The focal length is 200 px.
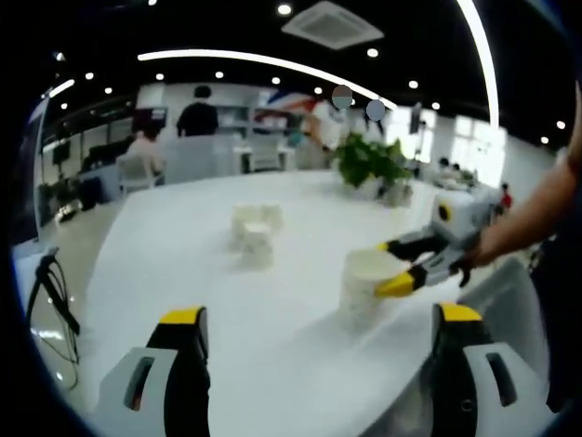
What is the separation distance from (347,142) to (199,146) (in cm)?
83.3

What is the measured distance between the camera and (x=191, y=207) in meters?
0.667

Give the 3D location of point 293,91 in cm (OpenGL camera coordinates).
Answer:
(-3.3, 398.8, -533.2)

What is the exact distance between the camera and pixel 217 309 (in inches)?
11.08

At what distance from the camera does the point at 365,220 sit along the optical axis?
0.654 meters

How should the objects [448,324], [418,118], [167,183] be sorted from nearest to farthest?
[448,324] < [167,183] < [418,118]

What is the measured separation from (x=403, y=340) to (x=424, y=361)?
0.052 meters

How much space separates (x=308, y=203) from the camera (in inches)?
30.80

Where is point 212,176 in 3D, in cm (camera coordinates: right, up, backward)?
(-47.6, 25.3, -111.0)

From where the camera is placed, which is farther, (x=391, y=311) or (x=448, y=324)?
(x=391, y=311)

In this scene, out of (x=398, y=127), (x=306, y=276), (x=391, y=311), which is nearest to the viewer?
(x=391, y=311)

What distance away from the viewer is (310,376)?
0.617 feet

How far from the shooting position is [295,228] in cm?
56.8

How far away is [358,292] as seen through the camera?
22.0 centimetres

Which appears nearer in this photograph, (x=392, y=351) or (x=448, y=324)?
(x=448, y=324)

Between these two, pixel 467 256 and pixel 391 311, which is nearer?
pixel 467 256

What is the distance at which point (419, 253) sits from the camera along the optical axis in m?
0.251

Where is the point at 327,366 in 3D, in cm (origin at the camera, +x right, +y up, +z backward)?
(4.2, -19.1, -20.1)

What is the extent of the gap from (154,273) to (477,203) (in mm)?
562

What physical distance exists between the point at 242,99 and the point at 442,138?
18.844 ft

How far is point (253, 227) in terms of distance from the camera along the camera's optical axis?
0.380 m

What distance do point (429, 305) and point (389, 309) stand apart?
0.305 feet

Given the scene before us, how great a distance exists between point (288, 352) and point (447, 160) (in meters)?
3.976
